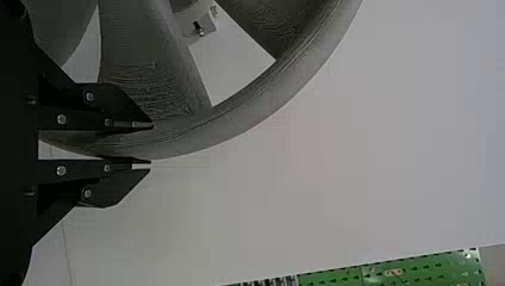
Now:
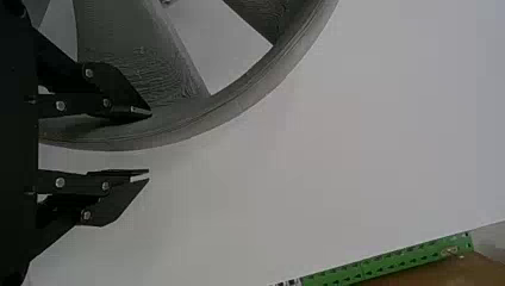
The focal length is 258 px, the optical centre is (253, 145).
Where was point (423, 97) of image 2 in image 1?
[411, 148]
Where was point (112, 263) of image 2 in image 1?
[132, 262]
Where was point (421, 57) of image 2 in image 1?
[411, 115]
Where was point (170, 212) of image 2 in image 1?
[185, 224]
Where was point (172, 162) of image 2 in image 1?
[191, 182]
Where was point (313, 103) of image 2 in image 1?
[315, 145]
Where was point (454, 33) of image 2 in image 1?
[442, 97]
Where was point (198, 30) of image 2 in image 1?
[225, 77]
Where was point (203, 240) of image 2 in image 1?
[209, 251]
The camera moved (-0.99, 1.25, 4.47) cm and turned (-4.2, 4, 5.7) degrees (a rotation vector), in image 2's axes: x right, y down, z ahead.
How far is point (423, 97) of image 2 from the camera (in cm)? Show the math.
Match in image 1: (411, 148)
Lens distortion: small
Without the rotation = (411, 148) rotated by (4.2, -4, -5.7) degrees = (386, 115)
Shift in x = 386 - 423 = -37 px
Pixels from centre = 386 - 253 = 133 px
Depth = (focal length × move right - pixels from centre × move ahead) / shift = (258 × (-0.99) - 133 × 4.47) / (-37) = (-255.42 - 594.51) / (-37) = -849.93 / (-37) = 23.0 cm
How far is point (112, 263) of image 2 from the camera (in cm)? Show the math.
Match in image 1: (132, 262)
Lens distortion: small
Without the rotation = (132, 262) rotated by (4.2, -4, -5.7) degrees = (125, 256)
Shift in x = 125 - 112 = 13 px
Pixels from centre = 125 - 253 = -128 px
Depth = (focal length × move right - pixels from centre × move ahead) / shift = (258 × (-0.99) - (-128) × 4.47) / 13 = (-255.42 - (-572.16)) / 13 = 316.74 / 13 = 24.4 cm
